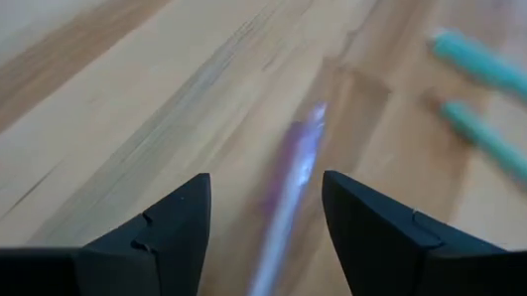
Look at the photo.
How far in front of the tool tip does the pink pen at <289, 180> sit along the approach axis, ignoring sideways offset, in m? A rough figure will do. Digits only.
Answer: 0.02
